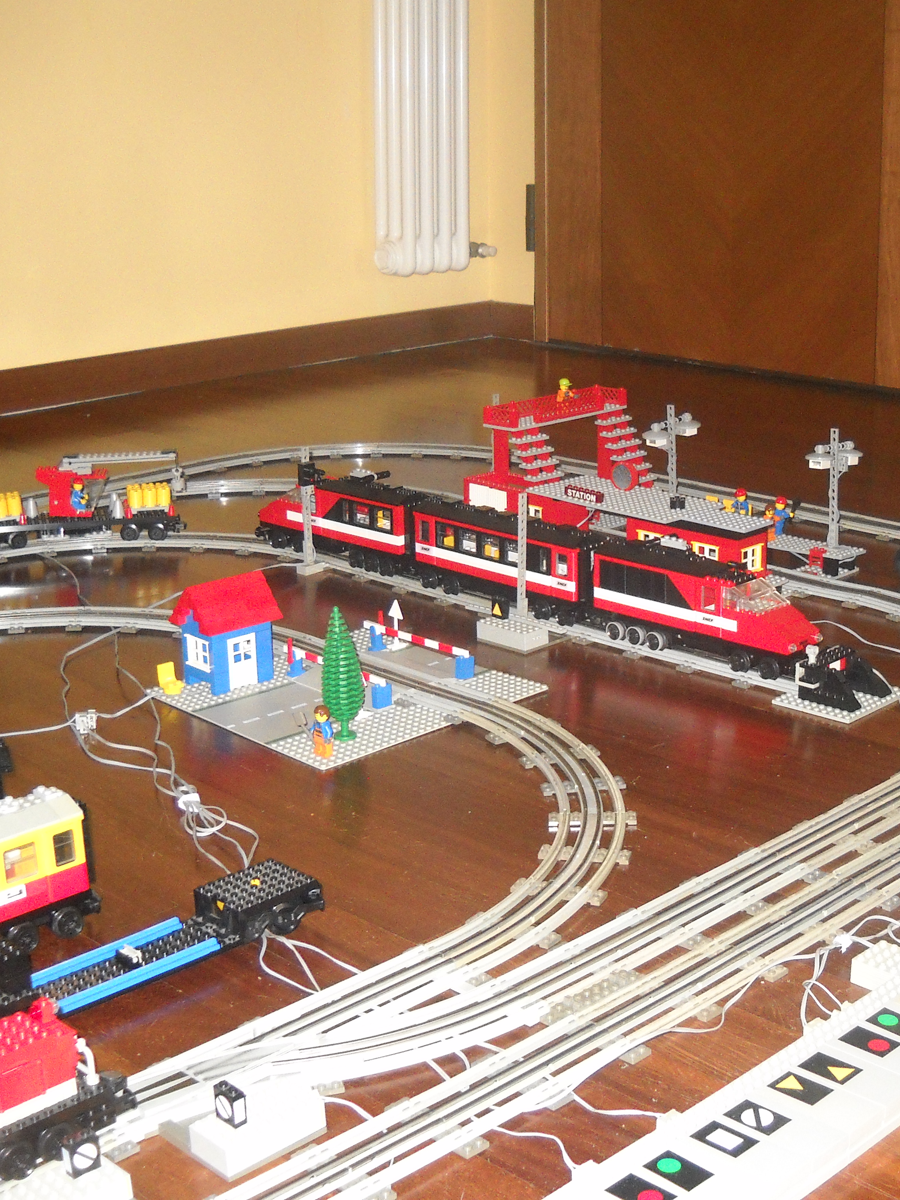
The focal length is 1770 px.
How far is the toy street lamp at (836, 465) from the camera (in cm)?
195.2
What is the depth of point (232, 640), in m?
1.561
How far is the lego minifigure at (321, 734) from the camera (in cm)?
143.6
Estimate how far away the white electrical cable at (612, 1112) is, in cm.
96.1
